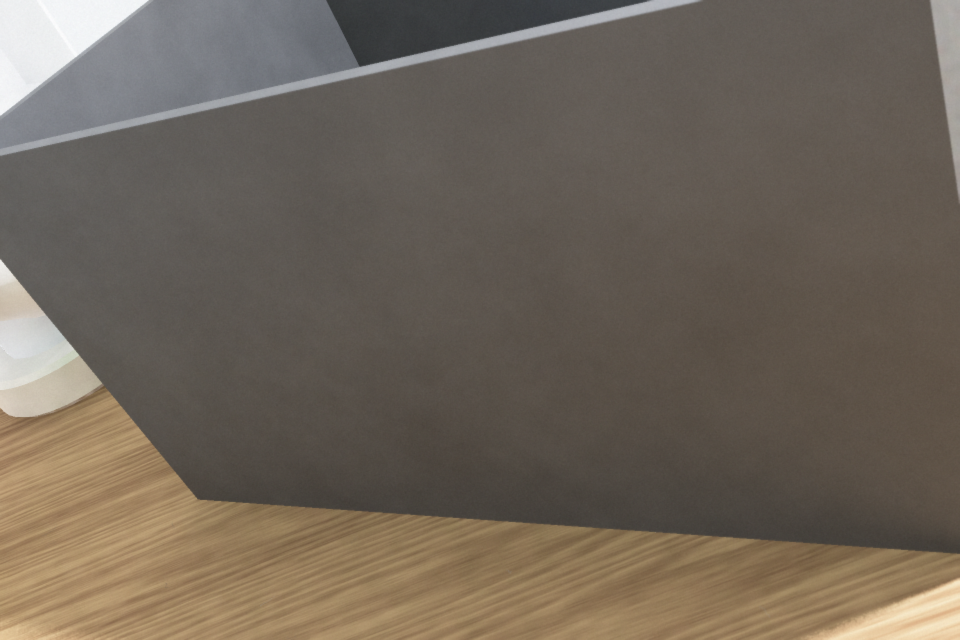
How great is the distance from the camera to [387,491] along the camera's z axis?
1.546 ft

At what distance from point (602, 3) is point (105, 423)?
1.362ft

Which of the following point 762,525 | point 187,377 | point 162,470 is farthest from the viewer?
point 162,470

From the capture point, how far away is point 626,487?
0.40 meters

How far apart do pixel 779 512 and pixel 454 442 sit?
0.439ft

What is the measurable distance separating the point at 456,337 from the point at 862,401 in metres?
0.14

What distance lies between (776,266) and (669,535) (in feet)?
0.50

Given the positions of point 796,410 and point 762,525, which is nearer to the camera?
point 796,410

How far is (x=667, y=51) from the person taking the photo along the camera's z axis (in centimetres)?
26.4

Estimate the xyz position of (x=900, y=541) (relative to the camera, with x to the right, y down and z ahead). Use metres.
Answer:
(0.151, 0.080, 0.359)

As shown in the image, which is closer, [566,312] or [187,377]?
[566,312]

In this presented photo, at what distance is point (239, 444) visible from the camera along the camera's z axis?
0.49m

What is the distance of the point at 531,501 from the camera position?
43.1 cm

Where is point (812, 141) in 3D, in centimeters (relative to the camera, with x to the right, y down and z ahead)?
(8.8, -4.7, 26.5)

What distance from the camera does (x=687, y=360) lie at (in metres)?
0.34

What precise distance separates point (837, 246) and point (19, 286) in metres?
0.54

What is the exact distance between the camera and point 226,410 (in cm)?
47.7

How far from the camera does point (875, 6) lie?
236 mm

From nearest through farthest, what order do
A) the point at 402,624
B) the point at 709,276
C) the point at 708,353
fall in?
the point at 709,276
the point at 708,353
the point at 402,624

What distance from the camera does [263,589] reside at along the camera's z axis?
1.568 feet

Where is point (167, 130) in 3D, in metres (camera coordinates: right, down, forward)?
(-0.112, -0.068, 0.358)

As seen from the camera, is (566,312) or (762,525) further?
(762,525)

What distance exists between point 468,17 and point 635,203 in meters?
0.36
